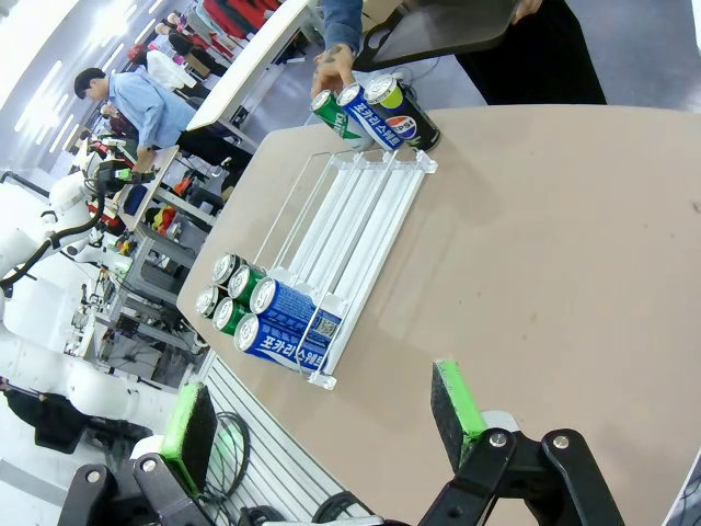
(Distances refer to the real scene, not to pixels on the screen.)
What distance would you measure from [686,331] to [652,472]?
0.136 m

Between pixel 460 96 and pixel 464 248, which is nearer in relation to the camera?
pixel 464 248

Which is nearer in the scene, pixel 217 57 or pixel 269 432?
pixel 269 432

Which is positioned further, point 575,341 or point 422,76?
point 422,76

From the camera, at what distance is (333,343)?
57.1 centimetres

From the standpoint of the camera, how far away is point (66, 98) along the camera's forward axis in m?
3.604

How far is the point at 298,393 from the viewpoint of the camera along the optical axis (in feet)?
1.961

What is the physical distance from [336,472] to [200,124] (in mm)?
1937

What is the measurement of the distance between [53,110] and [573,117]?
209.38 inches

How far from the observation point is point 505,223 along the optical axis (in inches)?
18.74

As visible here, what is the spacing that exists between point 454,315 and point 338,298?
178 millimetres

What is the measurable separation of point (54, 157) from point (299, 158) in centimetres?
469.6

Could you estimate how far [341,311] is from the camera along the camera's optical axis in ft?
1.910

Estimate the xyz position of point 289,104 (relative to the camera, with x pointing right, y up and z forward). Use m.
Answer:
(-0.617, 1.667, 3.635)

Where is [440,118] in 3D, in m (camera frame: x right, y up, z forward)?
(0.153, 0.271, 0.645)

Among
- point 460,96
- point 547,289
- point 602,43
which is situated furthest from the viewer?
point 460,96

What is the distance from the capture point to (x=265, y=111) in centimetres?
405.4

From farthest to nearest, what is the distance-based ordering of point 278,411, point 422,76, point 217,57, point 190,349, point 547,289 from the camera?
point 217,57
point 190,349
point 422,76
point 278,411
point 547,289

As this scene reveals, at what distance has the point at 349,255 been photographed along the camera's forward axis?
2.109ft

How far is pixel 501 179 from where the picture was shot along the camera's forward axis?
19.98 inches

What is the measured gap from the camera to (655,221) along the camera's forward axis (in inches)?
13.39

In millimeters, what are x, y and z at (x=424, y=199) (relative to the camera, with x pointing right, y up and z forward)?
(108, 113, 589)

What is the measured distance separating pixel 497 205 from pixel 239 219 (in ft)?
2.359
